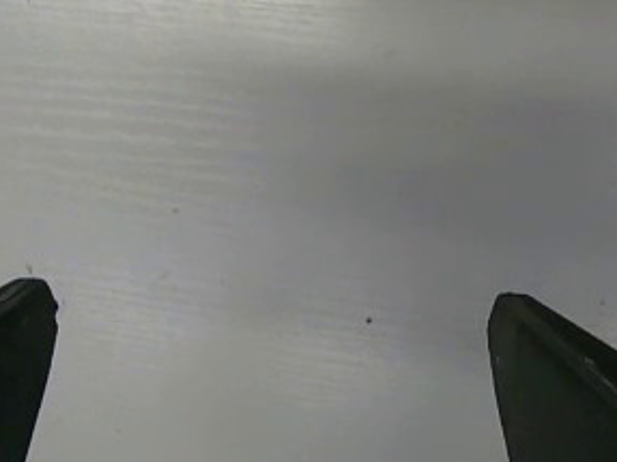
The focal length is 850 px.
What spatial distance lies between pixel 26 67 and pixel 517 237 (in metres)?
0.17

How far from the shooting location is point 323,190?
0.28 metres

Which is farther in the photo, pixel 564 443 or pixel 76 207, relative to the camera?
pixel 76 207

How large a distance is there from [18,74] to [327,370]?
147 mm

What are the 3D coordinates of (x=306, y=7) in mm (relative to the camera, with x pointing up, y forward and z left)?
(71, 267, 1)

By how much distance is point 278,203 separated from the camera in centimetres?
28.6

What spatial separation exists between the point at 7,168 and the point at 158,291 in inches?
2.65

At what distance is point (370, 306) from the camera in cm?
29.3

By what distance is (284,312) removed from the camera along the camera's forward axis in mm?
297

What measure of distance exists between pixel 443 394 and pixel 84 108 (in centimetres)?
15.9

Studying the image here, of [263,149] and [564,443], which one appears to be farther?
[263,149]

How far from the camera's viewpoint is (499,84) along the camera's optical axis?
0.27m

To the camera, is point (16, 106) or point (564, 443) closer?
point (564, 443)

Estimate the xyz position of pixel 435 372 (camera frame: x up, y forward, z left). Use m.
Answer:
(-0.049, 0.298, -0.044)

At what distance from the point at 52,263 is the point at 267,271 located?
3.03 inches

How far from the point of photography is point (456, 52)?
0.27 metres

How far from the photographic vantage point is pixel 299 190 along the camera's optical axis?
284 mm

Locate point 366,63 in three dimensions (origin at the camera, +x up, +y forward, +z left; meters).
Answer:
(0.054, 0.270, -0.019)

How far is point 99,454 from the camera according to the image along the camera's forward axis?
31.9 centimetres

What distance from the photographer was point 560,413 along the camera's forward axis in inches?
4.29

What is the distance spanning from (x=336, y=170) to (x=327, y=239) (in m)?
0.02
